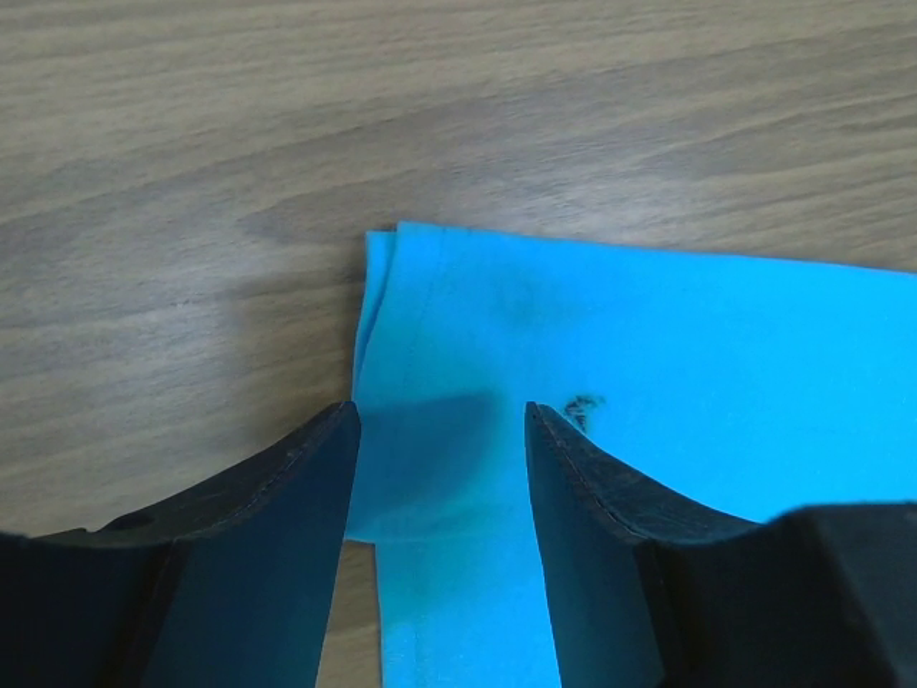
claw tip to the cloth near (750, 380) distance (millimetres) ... 107
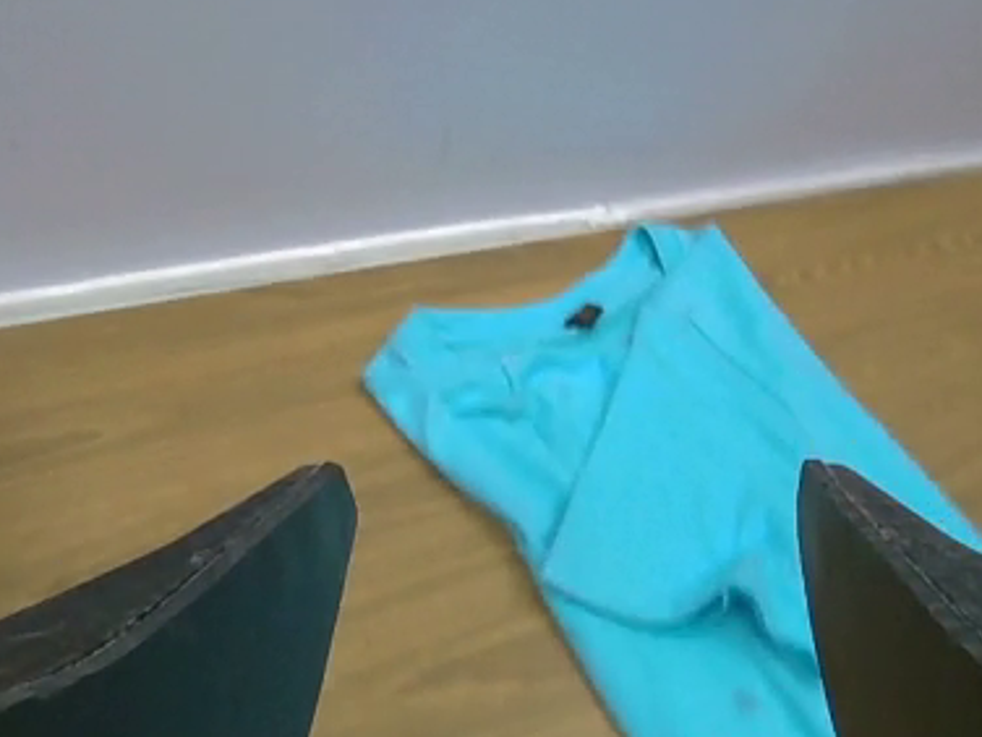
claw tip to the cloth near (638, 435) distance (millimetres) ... 381
